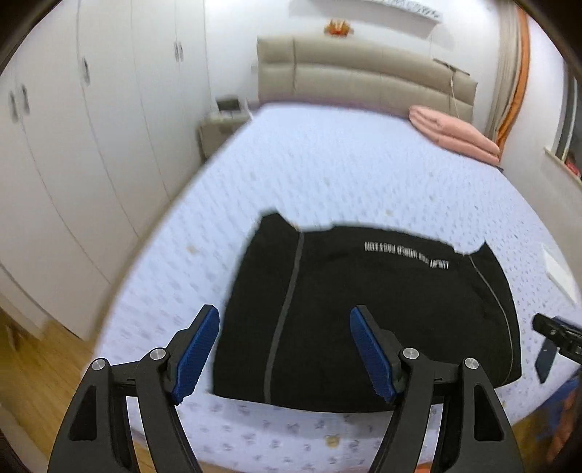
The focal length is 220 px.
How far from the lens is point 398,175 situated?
0.696 m

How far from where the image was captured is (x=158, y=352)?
2.74 inches

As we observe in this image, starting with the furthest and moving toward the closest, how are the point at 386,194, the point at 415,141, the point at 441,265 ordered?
the point at 415,141 → the point at 386,194 → the point at 441,265

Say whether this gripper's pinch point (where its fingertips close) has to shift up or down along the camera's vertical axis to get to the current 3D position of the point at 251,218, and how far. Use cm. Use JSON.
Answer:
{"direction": "up", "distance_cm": 10.2}

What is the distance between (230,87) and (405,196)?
1880 millimetres

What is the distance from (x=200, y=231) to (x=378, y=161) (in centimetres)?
68.7

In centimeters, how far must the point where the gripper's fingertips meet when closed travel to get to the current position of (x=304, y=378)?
15.5

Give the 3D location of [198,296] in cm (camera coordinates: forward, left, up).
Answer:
(35.9, 15.4, -8.5)

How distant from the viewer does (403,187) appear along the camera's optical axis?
640 millimetres

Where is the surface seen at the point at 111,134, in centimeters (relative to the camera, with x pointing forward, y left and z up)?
(78.3, 91.7, 58.5)

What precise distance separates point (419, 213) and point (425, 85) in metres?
1.617

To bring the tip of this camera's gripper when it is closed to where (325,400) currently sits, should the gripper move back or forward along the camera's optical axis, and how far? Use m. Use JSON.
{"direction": "forward", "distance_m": 0.083}

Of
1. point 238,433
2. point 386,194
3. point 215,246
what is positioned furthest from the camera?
point 386,194

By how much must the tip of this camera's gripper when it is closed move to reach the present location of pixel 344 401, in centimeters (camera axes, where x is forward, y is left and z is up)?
(8.0, -6.7, -14.6)

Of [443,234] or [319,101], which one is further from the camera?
[319,101]

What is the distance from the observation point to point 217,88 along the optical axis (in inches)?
64.12

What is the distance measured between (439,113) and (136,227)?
2.258 m

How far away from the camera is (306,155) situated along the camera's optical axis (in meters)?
0.786

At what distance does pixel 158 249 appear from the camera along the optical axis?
435mm

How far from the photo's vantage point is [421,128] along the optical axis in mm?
1141

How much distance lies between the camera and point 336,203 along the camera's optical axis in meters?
0.562

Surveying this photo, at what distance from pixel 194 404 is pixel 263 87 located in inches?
73.70

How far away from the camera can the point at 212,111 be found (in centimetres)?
176.5

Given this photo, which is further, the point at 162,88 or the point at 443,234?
the point at 162,88

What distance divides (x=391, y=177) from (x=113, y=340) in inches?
34.34

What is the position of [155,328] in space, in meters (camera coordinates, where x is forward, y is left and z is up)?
(0.309, 0.221, -0.136)

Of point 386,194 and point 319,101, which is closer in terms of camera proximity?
point 386,194
